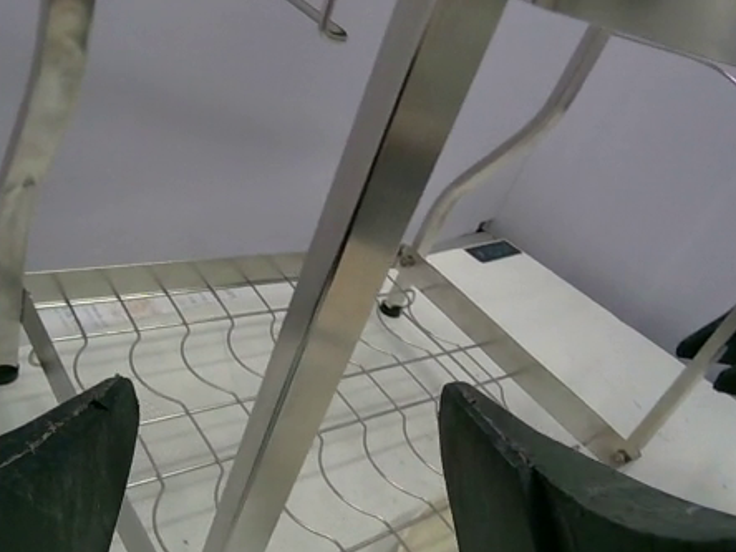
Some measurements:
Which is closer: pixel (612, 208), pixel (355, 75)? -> The closer one is pixel (355, 75).
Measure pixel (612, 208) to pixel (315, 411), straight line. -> 820 mm
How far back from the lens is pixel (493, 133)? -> Maybe 853 mm.
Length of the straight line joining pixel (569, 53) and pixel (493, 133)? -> It's about 143 mm.
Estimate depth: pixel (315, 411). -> 177 mm or so.
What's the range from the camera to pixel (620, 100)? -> 886 mm, roughly.
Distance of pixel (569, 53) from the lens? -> 871 mm or so.
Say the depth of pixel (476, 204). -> About 949 mm.
